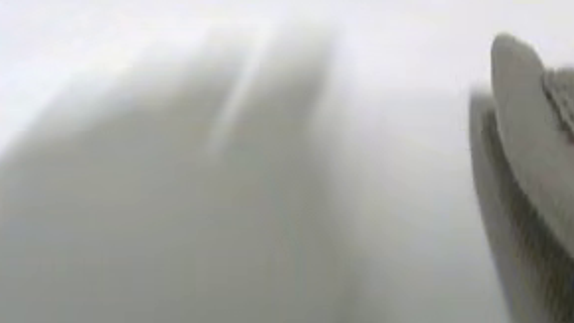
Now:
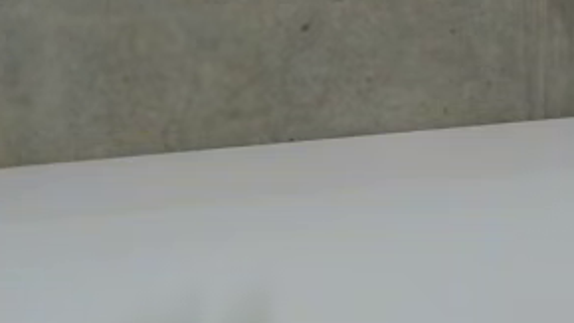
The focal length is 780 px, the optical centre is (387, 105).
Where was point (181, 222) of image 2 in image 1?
out of view
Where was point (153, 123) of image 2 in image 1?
out of view
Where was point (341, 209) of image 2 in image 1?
out of view
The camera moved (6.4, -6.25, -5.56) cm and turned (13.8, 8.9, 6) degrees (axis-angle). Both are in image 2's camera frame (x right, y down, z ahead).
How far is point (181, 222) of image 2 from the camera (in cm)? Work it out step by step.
Same point in image 1: out of view, so can't triangulate
Depth ≈ 49.7 cm
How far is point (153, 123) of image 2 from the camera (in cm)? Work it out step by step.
Same point in image 1: out of view, so can't triangulate
Depth ≈ 67.1 cm
